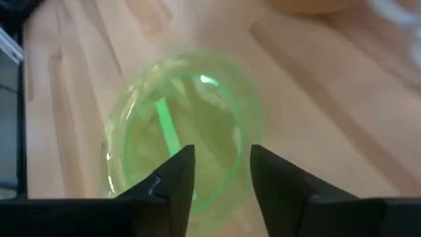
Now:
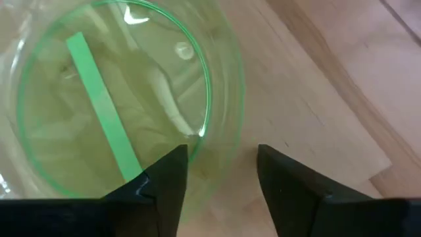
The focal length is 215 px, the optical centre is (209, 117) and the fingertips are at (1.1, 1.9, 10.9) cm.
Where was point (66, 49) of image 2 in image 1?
[155, 106]
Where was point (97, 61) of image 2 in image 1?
[172, 113]
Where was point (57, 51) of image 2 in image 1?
[149, 109]
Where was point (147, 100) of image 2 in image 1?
[201, 136]
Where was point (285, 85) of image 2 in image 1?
[296, 122]
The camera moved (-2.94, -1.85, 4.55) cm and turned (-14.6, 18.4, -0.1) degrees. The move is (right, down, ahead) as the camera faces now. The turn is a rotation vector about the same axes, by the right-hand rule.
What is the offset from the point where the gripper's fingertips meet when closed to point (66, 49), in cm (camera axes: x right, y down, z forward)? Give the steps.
Match in image 1: (155, 106)
Lens distortion: small
Corrected for the turn = (155, 106) rotated by (14.6, -18.4, 0.1) degrees = (66, 42)
Parallax in y = 42 - 49 = -7 px, too small to triangulate
Depth ≈ 12.7 cm
Right of the camera ≈ -8.6 cm
Down from the camera ≈ -4.1 cm
Offset = (right, down, depth) - fingertips = (-8.6, -4.1, 12.7) - (1.1, 1.9, 10.9) = (-9.7, -6.0, 1.8) cm
Between the fingers? no
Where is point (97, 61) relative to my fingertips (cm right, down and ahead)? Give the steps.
Match in image 1: (172, 113)
Lens distortion: small
Corrected for the turn = (172, 113) rotated by (14.6, -18.4, 0.1) degrees = (90, 52)
Parallax in y = 52 - 61 = -9 px, too small to triangulate
Depth ≈ 12.4 cm
Right of the camera = (x - centre x) * depth / focal length = (97 - 209) * 12.4 / 215 = -6.5 cm
Down from the camera = (y - centre y) * depth / focal length = (61 - 117) * 12.4 / 215 = -3.2 cm
Offset = (right, down, depth) - fingertips = (-6.5, -3.2, 12.4) - (1.1, 1.9, 10.9) = (-7.6, -5.1, 1.5) cm
Between the fingers? no
